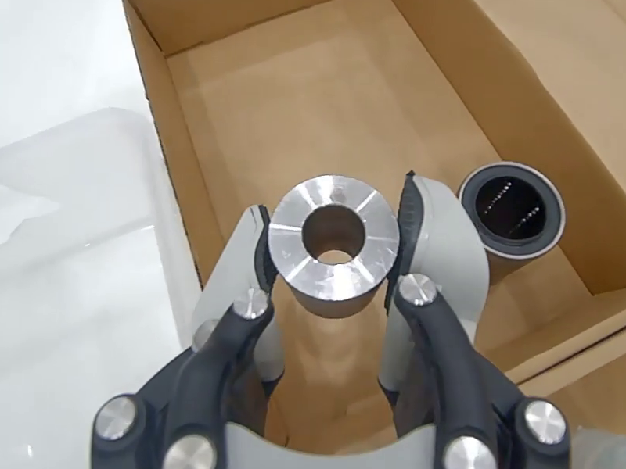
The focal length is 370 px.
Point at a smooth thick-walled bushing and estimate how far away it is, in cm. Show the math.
Pixel: (514, 206)
Endpoints: (496, 163), (534, 258)
Apparent size = √((534 - 496)² + (258 - 163)²) = 102 px
Physical size ≈ 5.1 cm
Distance = focal length × physical size / apparent size = 370 × 5.1 / 102 = 18.5 cm
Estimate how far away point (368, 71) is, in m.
0.299
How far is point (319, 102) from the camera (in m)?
0.290
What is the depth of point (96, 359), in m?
0.227
